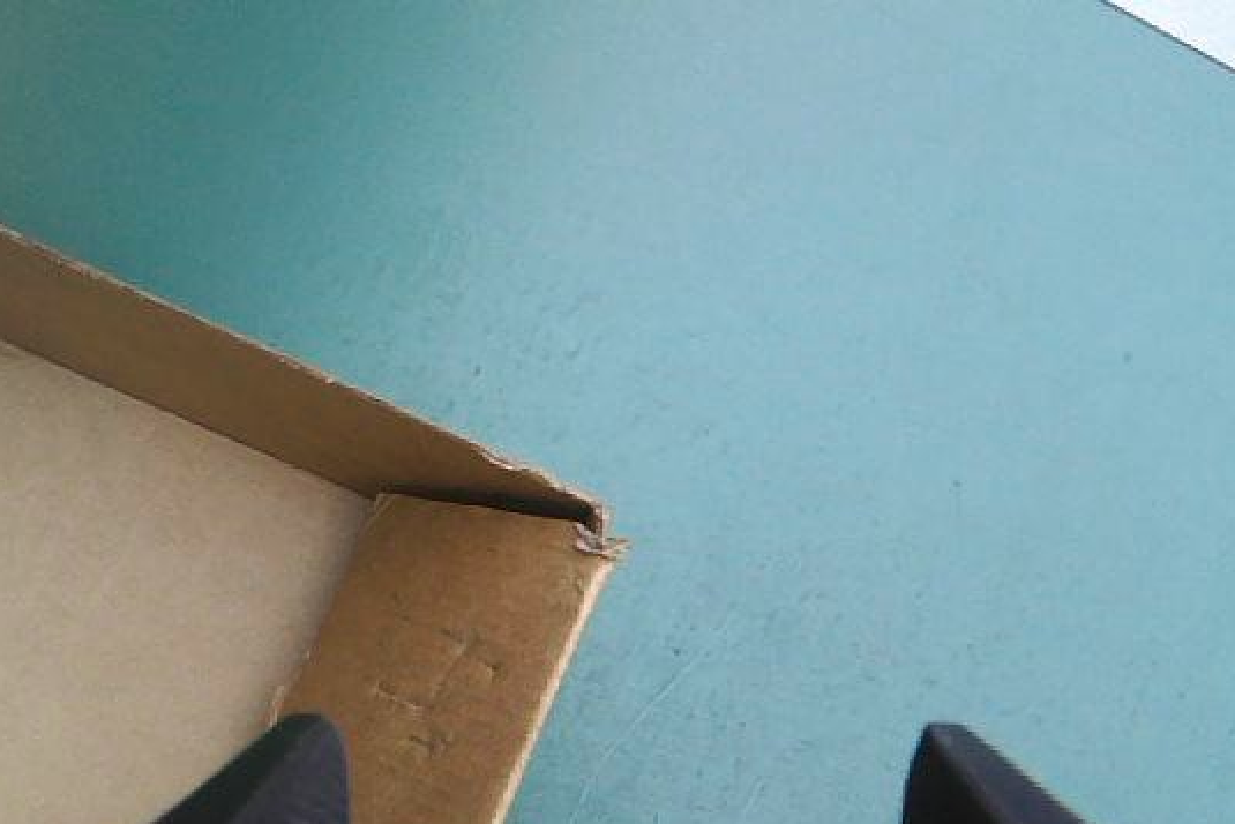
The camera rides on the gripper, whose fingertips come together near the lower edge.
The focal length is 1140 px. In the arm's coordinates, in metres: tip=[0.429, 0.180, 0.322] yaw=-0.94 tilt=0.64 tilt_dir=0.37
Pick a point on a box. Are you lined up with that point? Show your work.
Box: pixel (162, 541)
Where the gripper would land if it went straight down: (469, 793)
Gap right in the picture ~ -0.093 m
Gap up in the picture ~ 0.071 m
Picture right, in the arm's axes = (cos(yaw), sin(yaw)) = (cos(-0.94), sin(-0.94)) = (0.590, -0.808)
Picture up, in the arm's axes = (-sin(yaw), cos(yaw)) = (0.808, 0.590)
Move = gap right * picture right + gap up * picture up = -0.093 * (0.590, -0.808) + 0.071 * (0.808, 0.590) = (0.002, 0.117) m
New position = tip + move = (0.429, 0.180) + (0.002, 0.117) = (0.431, 0.297) m
Distance to move = sqrt(0.002**2 + 0.117**2) = 0.117 m
Lined up (within 0.02 m)? 0.117 >= 0.02, so no
